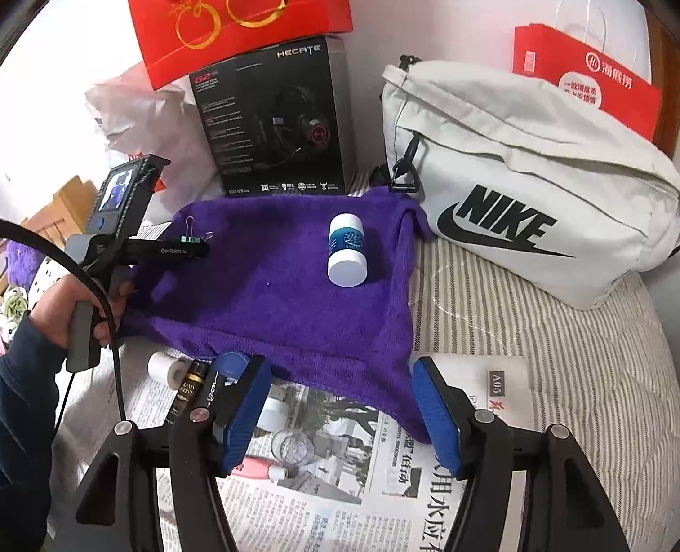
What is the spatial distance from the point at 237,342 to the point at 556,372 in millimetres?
268

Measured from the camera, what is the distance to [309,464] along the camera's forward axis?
0.160 metres

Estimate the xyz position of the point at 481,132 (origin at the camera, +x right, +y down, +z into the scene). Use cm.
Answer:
(13.5, -14.1, 21.6)

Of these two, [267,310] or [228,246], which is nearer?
[267,310]

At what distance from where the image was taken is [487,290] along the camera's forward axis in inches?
9.73

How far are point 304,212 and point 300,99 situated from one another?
0.152 meters

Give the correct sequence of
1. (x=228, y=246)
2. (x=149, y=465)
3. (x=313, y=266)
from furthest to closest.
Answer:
1. (x=228, y=246)
2. (x=313, y=266)
3. (x=149, y=465)

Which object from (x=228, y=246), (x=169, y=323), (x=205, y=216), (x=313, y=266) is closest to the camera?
(x=169, y=323)

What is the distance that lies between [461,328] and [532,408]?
96mm

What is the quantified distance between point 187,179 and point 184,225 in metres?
0.084

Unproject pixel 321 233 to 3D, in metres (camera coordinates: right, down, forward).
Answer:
(-0.022, -0.051, 0.327)

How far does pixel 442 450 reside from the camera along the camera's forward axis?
6.7 cm

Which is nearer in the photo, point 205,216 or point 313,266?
point 313,266

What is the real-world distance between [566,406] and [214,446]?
24.8 centimetres

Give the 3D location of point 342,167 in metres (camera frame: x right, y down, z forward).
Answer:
(0.003, -0.151, 0.366)

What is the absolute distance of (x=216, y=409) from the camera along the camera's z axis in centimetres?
7.3

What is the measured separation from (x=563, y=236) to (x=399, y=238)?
0.160 meters

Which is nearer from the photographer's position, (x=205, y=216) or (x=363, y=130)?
(x=205, y=216)

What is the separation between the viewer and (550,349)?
0.624 ft

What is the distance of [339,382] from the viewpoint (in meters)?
0.179

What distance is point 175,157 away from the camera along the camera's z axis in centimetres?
33.8

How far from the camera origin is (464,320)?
0.229 meters

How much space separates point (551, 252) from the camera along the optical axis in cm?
19.8
